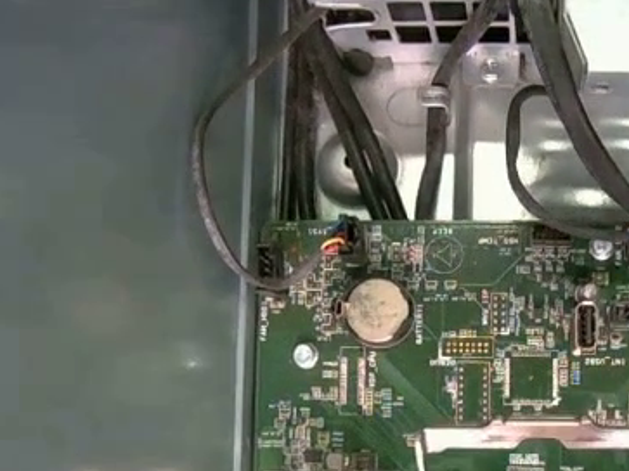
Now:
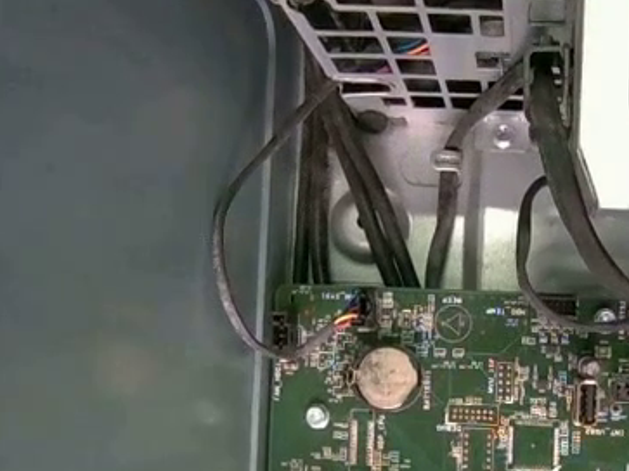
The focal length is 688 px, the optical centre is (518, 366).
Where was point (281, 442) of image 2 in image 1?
[268, 384]
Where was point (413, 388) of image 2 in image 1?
[404, 320]
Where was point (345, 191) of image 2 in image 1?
[332, 133]
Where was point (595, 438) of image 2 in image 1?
[595, 368]
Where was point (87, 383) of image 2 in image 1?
[53, 258]
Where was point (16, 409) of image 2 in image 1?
out of view
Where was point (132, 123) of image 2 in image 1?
[103, 5]
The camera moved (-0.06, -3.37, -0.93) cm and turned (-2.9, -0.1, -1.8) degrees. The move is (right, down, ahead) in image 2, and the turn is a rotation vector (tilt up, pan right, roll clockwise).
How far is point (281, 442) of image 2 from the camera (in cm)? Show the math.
Match in image 1: (268, 384)
Lens distortion: small
With the camera's turn undone = (268, 384) rotated by (2.9, 0.1, 1.8) degrees = (269, 341)
Disparity in y = 341 − 442 = -101 px
Pixels from centre = 341 − 366 = -25 px
Depth = (focal length × move down − pixels from centre × move ahead) ÷ disparity = (688 × (-3.37) − (-25) × (-0.93)) ÷ (-101) = (-2318.56 − 23.25) ÷ (-101) = -2341.81 ÷ (-101) = 23.2 cm
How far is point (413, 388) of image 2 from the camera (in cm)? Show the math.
Match in image 1: (404, 320)
Lens distortion: small
With the camera's turn undone = (404, 320) rotated by (2.9, 0.1, 1.8) degrees = (407, 281)
Disparity in y = 281 − 388 = -107 px
Pixels from centre = 281 − 366 = -85 px
Depth = (focal length × move down − pixels from centre × move ahead) ÷ disparity = (688 × (-3.37) − (-85) × (-0.93)) ÷ (-107) = (-2318.56 − 79.05) ÷ (-107) = -2397.61 ÷ (-107) = 22.4 cm
